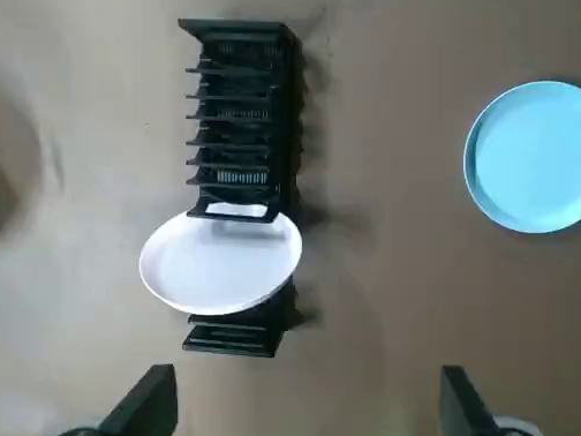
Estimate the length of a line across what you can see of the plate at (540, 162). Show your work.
Physical size ≈ 18.6 cm
Edge pixels: (541, 81), (541, 232)
Size in pixels = 232 - 81 = 151 px
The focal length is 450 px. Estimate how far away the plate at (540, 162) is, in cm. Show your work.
Distance from the camera = focal length * physical size / size in pixels = 450 * 18.6 / 151 = 55.4 cm
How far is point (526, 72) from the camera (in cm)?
54.2
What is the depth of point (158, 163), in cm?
60.3
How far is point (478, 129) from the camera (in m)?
0.555
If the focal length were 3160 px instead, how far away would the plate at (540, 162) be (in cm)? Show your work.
Distance from the camera = focal length * physical size / size in pixels = 3160 * 18.6 / 151 = 389.2 cm
